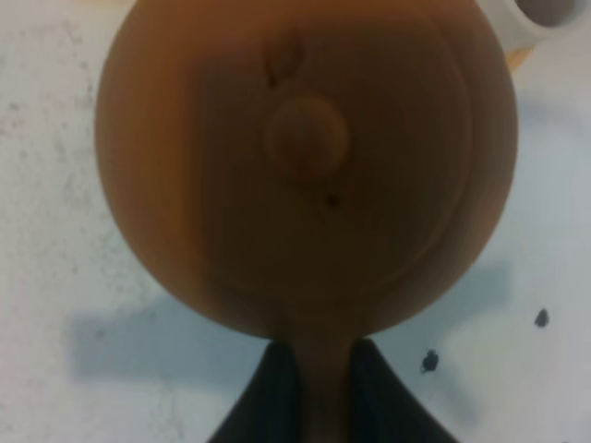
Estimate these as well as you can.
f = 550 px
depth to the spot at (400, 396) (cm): 9.1
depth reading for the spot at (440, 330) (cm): 25.9
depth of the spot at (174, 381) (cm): 21.0
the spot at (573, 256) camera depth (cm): 29.0
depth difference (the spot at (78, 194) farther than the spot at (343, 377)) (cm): 8.5
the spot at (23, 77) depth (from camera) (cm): 18.3
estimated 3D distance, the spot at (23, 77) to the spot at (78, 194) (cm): 4.1
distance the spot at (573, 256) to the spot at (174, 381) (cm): 21.0
